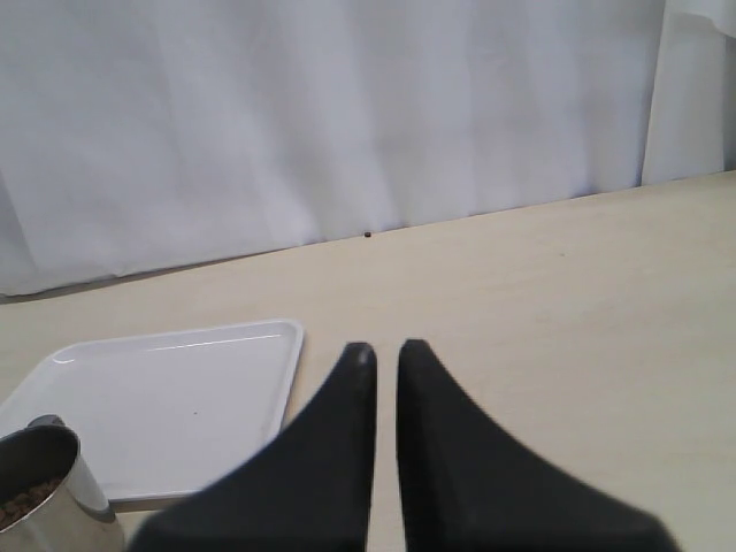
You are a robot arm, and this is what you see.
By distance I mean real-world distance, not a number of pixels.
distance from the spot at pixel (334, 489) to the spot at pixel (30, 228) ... 71.2 centimeters
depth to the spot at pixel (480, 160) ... 65.9 centimeters
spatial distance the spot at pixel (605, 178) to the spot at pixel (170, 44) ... 50.9 centimeters
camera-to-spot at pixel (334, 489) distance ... 6.3 centimeters
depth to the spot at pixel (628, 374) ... 41.4 centimeters
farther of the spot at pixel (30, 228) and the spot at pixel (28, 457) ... the spot at pixel (30, 228)
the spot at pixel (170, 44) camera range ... 57.3 centimeters
